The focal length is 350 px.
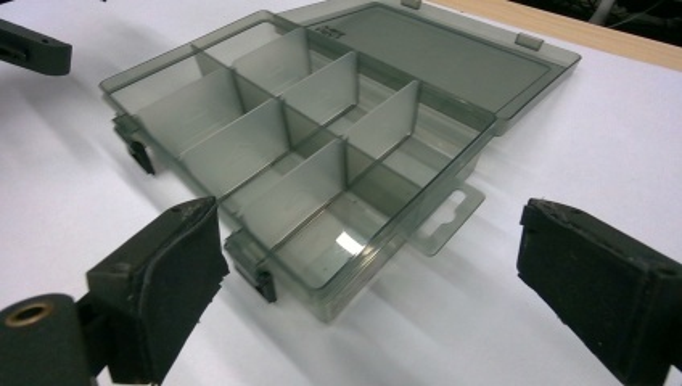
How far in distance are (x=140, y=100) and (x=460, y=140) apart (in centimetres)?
20.6

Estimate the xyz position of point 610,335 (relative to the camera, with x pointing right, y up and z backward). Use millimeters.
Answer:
(55, -29, -70)

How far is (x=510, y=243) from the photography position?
0.179 m

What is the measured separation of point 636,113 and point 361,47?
0.207 meters

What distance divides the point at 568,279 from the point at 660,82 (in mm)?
267

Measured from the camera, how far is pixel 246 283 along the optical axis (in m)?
0.171

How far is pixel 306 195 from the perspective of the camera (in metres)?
0.179

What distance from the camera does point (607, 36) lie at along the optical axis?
339 millimetres

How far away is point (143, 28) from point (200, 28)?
57mm

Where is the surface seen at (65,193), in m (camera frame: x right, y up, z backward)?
(-0.167, -0.001, -0.211)

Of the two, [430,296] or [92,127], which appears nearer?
[430,296]

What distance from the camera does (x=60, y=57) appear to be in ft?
0.675

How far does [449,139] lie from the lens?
0.216 m

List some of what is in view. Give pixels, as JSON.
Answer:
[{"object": "box", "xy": [322, 137]}]

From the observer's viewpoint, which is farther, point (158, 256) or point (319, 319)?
point (319, 319)

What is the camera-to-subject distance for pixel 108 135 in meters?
0.243

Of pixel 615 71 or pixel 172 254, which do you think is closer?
pixel 172 254

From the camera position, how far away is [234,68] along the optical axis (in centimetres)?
21.5
